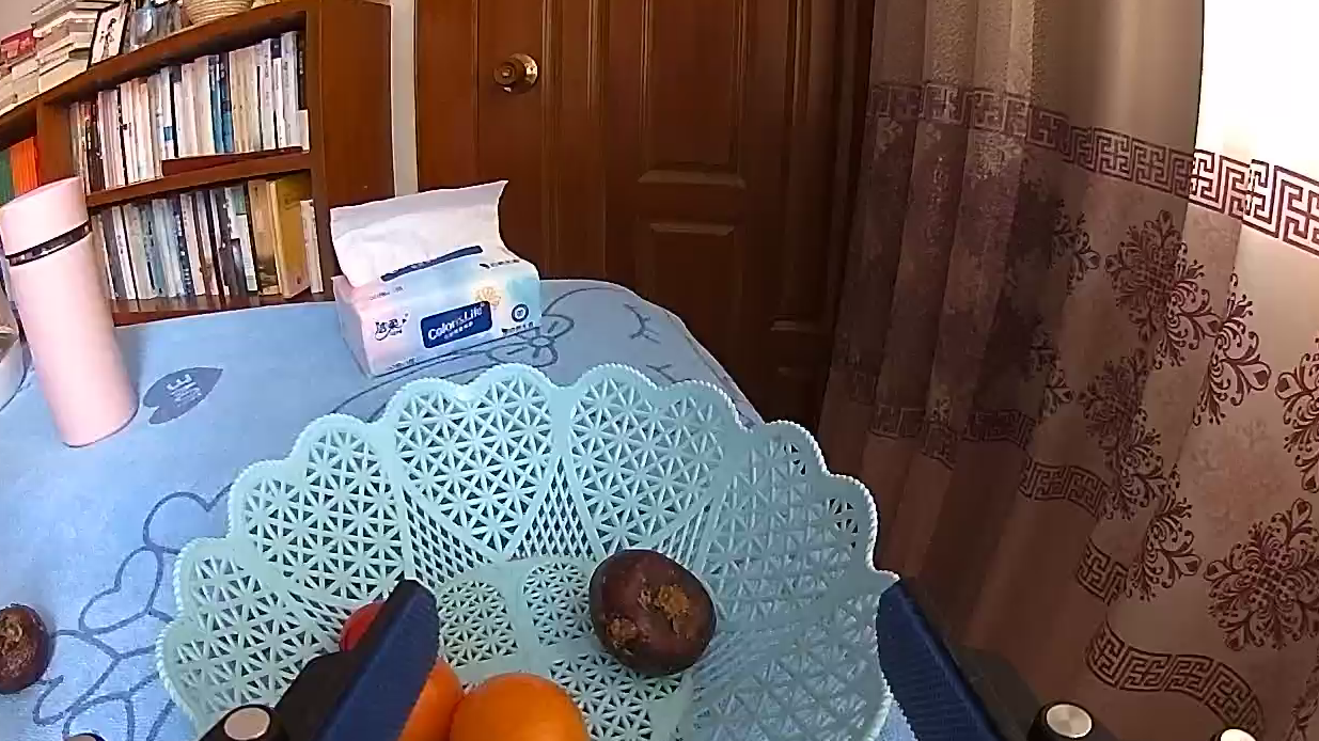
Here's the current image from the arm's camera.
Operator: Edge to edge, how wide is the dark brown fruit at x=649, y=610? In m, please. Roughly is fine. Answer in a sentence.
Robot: Side to side, the width of the dark brown fruit at x=649, y=610 is about 0.04 m.
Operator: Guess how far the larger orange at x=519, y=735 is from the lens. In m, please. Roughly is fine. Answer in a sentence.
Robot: The depth of the larger orange at x=519, y=735 is 0.14 m.
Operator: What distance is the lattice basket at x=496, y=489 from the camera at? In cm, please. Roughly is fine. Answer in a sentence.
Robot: From where the picture was taken, the lattice basket at x=496, y=489 is about 26 cm away.
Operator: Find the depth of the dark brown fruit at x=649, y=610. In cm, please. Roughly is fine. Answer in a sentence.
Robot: The camera sees the dark brown fruit at x=649, y=610 at a depth of 19 cm.
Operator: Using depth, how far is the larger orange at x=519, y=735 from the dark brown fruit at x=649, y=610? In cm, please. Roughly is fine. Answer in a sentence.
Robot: A straight line from the larger orange at x=519, y=735 to the dark brown fruit at x=649, y=610 would be 6 cm long.
